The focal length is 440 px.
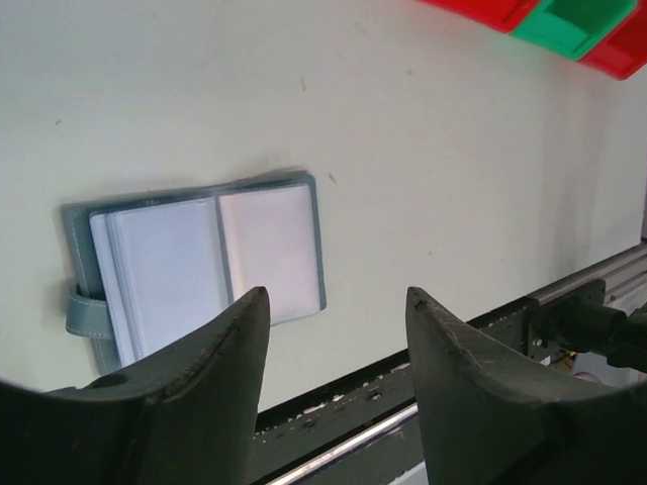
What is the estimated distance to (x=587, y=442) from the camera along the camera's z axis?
43mm

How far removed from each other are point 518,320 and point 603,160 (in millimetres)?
262

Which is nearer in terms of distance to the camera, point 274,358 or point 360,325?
point 274,358

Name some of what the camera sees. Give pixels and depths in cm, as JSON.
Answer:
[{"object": "holder", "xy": [264, 253], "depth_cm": 29.9}]

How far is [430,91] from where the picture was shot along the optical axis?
0.373 m

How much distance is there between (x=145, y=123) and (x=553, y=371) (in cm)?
24.5

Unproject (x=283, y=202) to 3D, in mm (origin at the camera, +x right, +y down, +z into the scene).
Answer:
(-28, -28, 304)

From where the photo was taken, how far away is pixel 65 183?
0.775ft

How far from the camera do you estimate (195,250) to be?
0.886 ft

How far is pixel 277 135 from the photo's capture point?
0.301 m

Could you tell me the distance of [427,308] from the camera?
117mm

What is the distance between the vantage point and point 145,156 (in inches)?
10.07

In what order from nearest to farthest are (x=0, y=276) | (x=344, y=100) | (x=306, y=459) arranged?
(x=0, y=276), (x=344, y=100), (x=306, y=459)

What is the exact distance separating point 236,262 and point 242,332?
0.616ft

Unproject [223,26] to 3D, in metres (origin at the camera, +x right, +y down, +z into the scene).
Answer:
(-0.061, -0.133, 0.269)

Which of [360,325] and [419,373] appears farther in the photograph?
[360,325]

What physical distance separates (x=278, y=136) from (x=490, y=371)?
0.828ft

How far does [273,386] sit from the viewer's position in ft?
1.092
